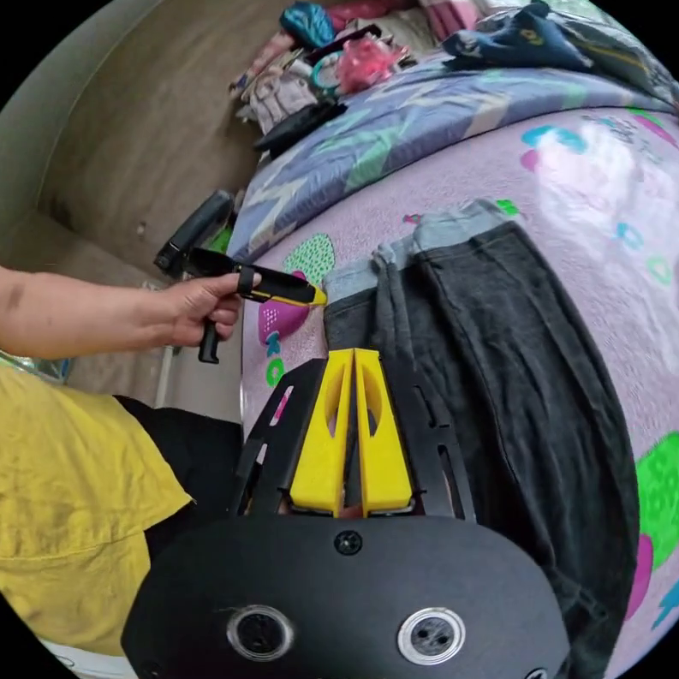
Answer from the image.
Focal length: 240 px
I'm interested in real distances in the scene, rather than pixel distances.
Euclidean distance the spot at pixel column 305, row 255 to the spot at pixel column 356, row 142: 276mm
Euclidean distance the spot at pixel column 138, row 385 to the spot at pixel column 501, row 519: 3035mm
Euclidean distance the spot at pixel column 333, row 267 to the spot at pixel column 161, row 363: 2923mm
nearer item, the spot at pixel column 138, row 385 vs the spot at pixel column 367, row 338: The spot at pixel column 367, row 338
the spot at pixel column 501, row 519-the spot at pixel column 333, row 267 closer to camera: The spot at pixel column 501, row 519
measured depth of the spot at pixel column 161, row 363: 2379mm
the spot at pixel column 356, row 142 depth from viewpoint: 404mm
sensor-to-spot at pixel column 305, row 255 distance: 400mm
